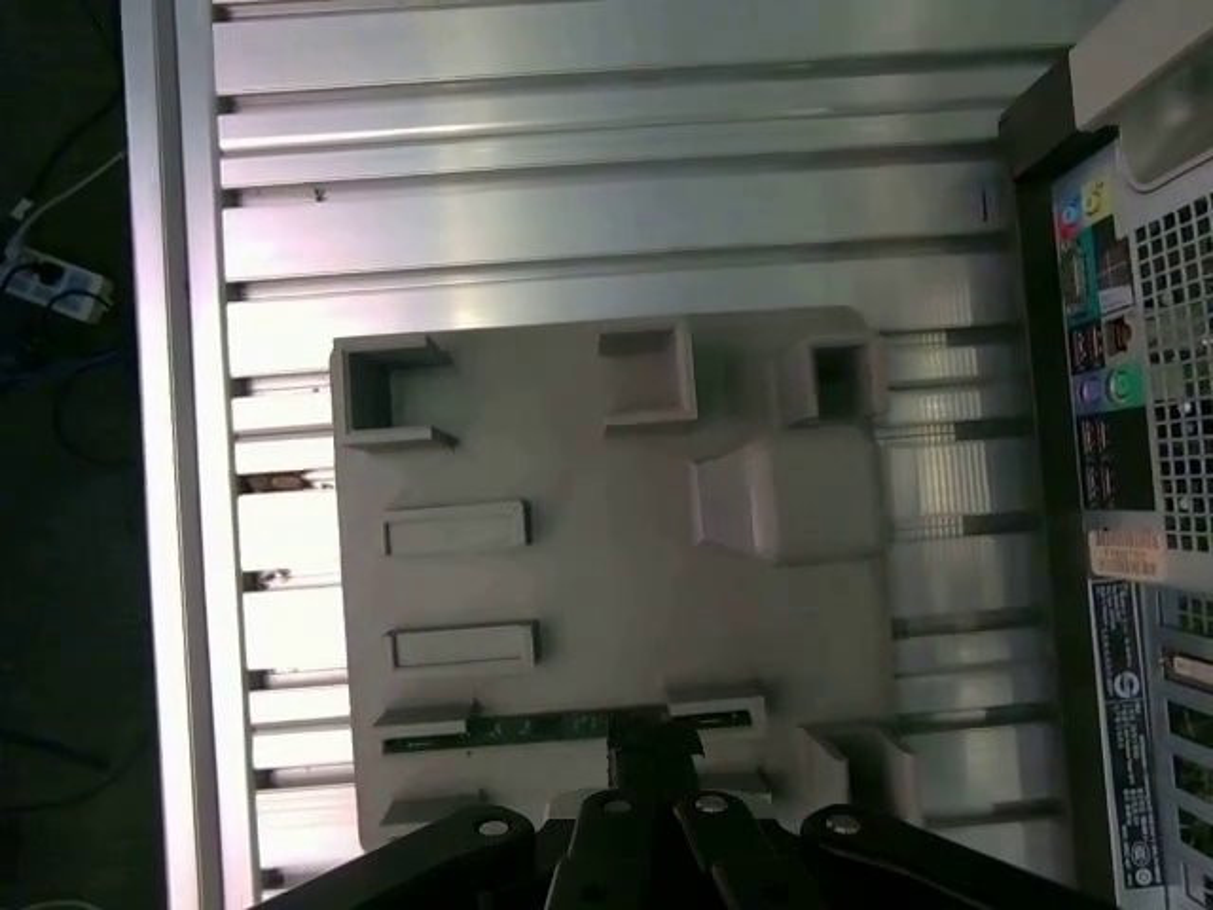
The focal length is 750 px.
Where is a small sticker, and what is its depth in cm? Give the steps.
Position in the image: (1130, 554)
Edges: (1126, 529), (1126, 579)
Size in pixels = 579 - 529 = 50 px
True size ≈ 1.8 cm
Distance = focal length * true size / size in pixels = 750 * 1.8 / 50 = 27.0 cm
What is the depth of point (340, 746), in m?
0.302
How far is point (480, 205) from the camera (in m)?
0.312
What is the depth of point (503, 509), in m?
0.287
